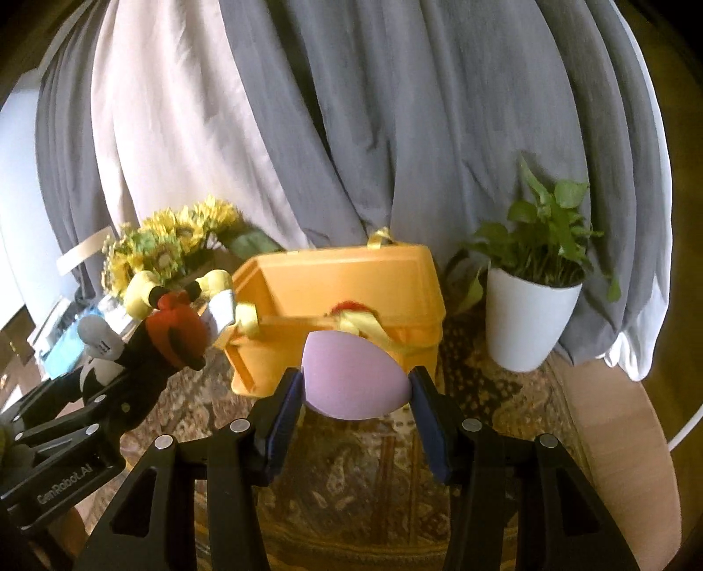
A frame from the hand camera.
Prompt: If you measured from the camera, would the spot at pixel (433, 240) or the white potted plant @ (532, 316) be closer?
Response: Pretty sure it's the white potted plant @ (532, 316).

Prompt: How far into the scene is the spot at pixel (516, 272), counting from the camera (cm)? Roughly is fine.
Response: Approximately 30 centimetres.

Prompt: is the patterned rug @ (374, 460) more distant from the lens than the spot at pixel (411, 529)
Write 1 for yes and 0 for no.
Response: 1

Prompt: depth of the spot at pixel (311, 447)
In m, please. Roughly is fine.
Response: The camera is 0.29 metres from the spot at pixel (311, 447).

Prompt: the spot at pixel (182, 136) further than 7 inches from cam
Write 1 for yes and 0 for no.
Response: 1

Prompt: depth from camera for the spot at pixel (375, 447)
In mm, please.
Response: About 284 millimetres from the camera.

